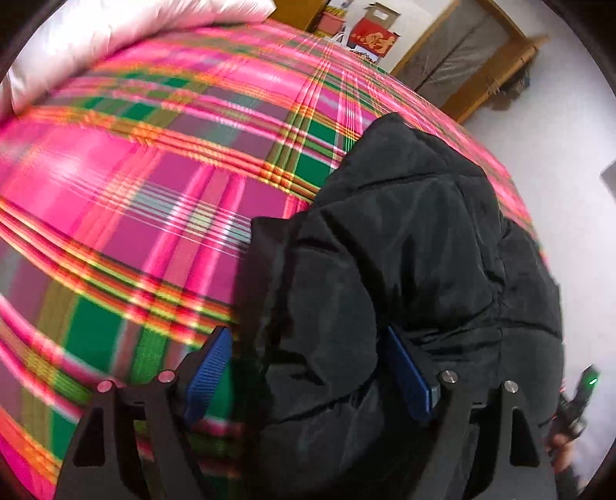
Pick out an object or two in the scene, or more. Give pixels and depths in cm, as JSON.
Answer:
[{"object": "black padded jacket", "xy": [404, 269], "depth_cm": 10.1}]

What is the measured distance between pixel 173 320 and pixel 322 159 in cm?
19.6

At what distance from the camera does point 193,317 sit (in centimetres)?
11.9

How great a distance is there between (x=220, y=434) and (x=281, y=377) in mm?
57

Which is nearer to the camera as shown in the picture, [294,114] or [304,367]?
[304,367]

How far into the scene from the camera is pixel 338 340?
0.09 meters

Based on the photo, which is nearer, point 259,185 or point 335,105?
point 259,185

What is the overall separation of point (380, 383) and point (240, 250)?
113mm

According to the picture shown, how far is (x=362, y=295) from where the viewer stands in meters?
0.10

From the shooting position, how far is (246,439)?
0.327 feet

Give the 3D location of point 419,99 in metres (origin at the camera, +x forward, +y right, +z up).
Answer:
(0.674, 0.445, 0.640)

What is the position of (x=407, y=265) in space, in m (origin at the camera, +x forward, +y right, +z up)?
(0.100, 0.046, -0.001)

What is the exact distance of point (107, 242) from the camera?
0.359 ft

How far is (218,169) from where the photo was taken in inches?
6.57

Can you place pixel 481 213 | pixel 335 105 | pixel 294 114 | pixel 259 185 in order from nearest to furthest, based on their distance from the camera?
pixel 481 213
pixel 259 185
pixel 294 114
pixel 335 105

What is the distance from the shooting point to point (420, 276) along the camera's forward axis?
10.0 cm

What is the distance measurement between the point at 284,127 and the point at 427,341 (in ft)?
0.77

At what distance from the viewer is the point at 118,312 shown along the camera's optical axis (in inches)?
3.92
